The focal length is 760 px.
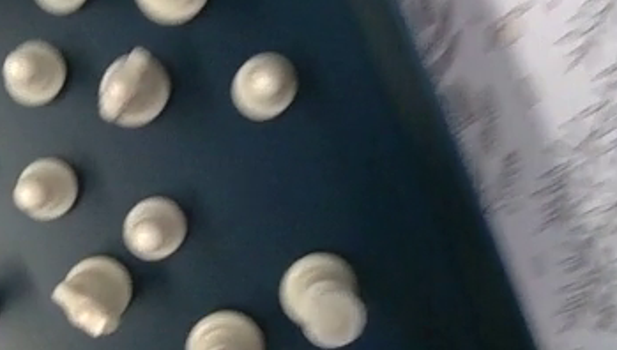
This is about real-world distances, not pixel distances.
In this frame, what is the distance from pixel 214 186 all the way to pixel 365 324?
2.17 inches

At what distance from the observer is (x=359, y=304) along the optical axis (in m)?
0.20

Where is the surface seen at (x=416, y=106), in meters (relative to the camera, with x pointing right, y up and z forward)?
(0.024, 0.016, 0.181)

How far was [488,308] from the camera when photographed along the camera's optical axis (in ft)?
0.63

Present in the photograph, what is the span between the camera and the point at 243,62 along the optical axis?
0.666ft

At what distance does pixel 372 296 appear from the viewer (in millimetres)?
210

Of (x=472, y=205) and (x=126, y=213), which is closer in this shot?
(x=472, y=205)

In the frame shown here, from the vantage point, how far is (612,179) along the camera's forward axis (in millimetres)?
217

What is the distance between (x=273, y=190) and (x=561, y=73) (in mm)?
83

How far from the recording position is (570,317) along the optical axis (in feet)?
0.71

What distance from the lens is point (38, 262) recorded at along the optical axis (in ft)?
0.66

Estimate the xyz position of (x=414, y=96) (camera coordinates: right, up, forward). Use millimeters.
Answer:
(24, 18, 179)

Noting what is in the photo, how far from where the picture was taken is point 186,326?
0.20m

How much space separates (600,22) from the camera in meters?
0.21

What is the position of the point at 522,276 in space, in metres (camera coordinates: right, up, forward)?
(0.057, -0.027, 0.216)

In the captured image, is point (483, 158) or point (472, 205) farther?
point (483, 158)

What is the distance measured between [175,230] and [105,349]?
0.04 metres

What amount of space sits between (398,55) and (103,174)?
0.273 feet

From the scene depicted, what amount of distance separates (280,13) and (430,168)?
0.186 feet

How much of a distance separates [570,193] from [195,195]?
101 mm
